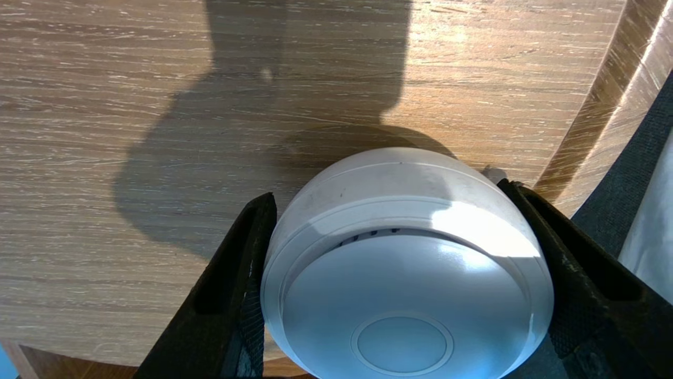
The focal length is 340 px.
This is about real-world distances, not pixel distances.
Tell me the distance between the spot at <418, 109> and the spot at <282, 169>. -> about 5.3 centimetres
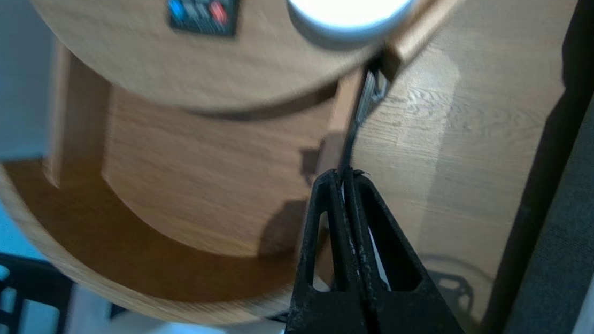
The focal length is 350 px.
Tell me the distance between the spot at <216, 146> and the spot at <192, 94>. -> about 10.9 centimetres
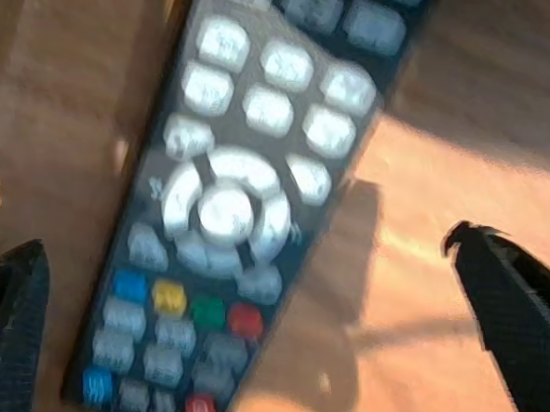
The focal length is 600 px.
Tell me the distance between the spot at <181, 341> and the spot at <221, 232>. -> about 3.5 centimetres
